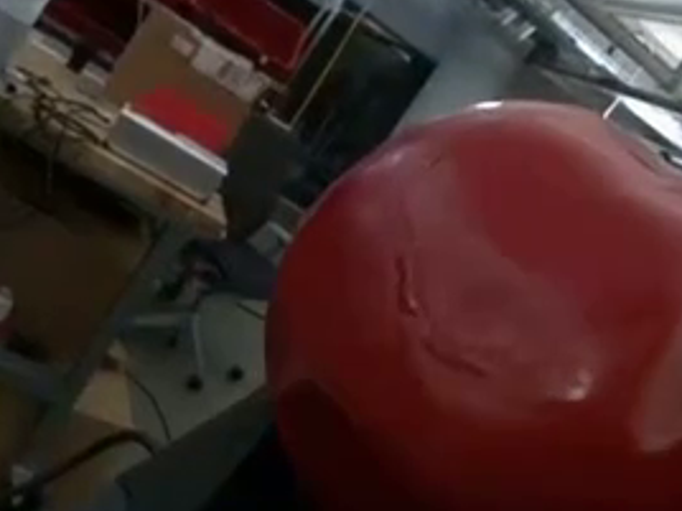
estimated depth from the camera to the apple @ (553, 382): 2.9 inches
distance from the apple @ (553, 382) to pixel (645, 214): 0.8 inches
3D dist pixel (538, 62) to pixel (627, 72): 18.6 inches
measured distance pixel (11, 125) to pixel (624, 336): 82.3 inches
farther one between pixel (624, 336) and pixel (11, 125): pixel (11, 125)
